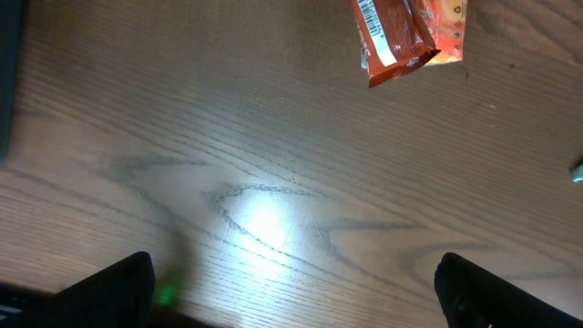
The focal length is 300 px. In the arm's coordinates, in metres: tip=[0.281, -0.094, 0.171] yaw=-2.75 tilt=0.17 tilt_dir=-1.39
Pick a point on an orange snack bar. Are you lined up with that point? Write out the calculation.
Orange snack bar: pixel (399, 48)
Where the gripper would land: (285, 144)
Offset right in the image ≈ 0.075 m
Offset up in the image ≈ 0.078 m
Image right, in the arm's axes = (cos(yaw), sin(yaw)) = (cos(-2.75), sin(-2.75)) = (-0.924, -0.382)
Image up, in the arm's axes = (-sin(yaw), cos(yaw)) = (0.382, -0.924)
Move = offset right · image right + offset up · image up = 0.075 · (-0.924, -0.382) + 0.078 · (0.382, -0.924) = (-0.040, -0.101) m
New position = tip + move = (0.281, -0.094) + (-0.040, -0.101) = (0.241, -0.195) m
Distance to move = √((-0.040)² + (-0.101)²) = 0.109 m
Lined up (within 0.02 m)? 0.109 ≥ 0.02, so no
